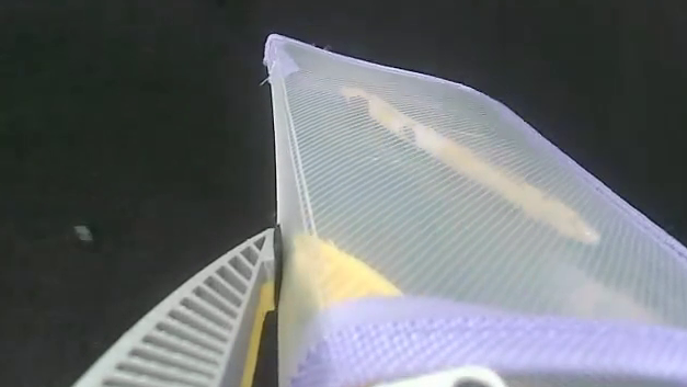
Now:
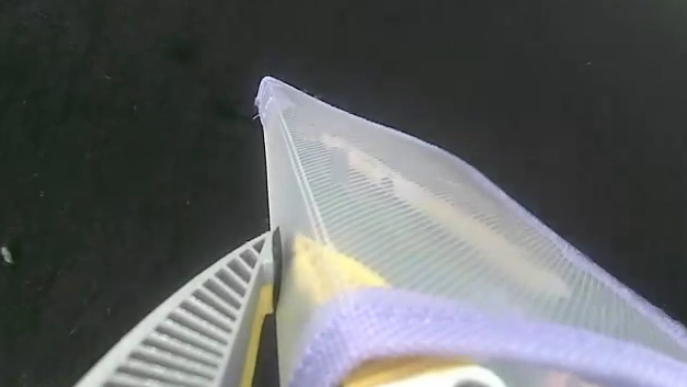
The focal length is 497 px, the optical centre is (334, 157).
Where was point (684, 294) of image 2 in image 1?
out of view
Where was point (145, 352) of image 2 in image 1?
on the gripper
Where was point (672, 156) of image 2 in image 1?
out of view
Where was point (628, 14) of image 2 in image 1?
out of view
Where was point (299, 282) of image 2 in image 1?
moved
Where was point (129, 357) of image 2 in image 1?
on the gripper
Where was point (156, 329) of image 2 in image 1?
on the gripper
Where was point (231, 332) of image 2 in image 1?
on the gripper
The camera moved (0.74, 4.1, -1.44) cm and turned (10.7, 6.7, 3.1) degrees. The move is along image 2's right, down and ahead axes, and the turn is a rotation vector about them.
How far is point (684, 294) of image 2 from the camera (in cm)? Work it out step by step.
In image 1: out of view, so can't triangulate
Estimated depth ≈ 33.7 cm
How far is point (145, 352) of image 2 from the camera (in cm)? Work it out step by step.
In image 1: it moves with the camera, so can't triangulate
Estimated depth ≈ 8.6 cm
